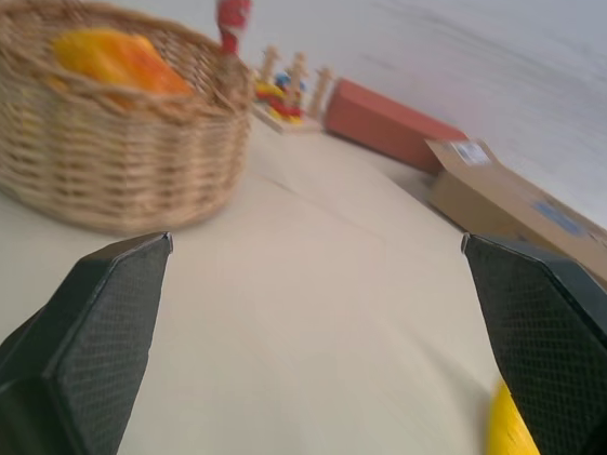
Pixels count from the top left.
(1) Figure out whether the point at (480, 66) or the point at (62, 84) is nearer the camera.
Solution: point at (62, 84)
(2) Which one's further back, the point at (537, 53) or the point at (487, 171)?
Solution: point at (537, 53)
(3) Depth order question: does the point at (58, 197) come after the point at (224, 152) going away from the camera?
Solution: no
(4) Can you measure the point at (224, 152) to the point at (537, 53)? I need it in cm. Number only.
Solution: 62.6
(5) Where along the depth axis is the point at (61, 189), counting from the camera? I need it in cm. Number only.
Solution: 23.9
